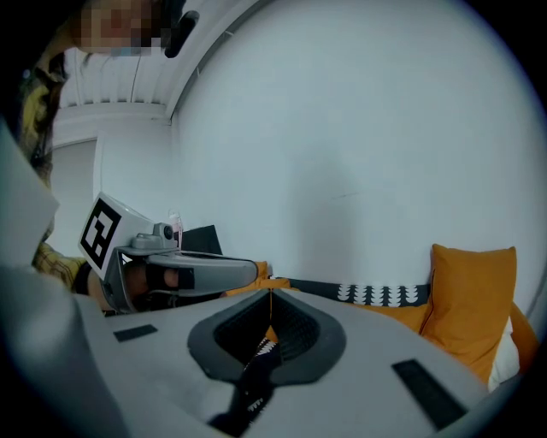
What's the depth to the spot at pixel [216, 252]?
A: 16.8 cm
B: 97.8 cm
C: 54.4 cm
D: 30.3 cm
B
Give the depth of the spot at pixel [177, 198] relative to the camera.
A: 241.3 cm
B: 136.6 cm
B
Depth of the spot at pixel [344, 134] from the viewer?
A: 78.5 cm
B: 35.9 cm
B
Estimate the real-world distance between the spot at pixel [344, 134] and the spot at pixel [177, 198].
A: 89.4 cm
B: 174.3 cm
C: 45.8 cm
B
